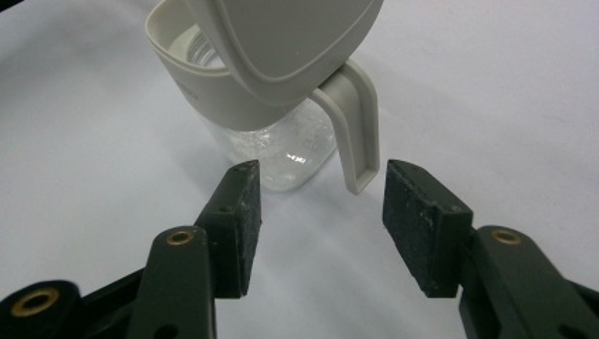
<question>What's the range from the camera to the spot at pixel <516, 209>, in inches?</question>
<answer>about 6.5 inches</answer>
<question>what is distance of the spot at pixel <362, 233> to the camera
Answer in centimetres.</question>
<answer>about 17.5 centimetres</answer>
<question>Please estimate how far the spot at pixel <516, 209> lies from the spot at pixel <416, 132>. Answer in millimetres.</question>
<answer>about 72 millimetres</answer>
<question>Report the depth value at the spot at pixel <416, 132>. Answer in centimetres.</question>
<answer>about 20.3 centimetres</answer>
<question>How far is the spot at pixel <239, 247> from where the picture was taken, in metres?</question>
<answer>about 0.074 metres</answer>
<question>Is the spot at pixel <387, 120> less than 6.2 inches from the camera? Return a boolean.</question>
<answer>false</answer>
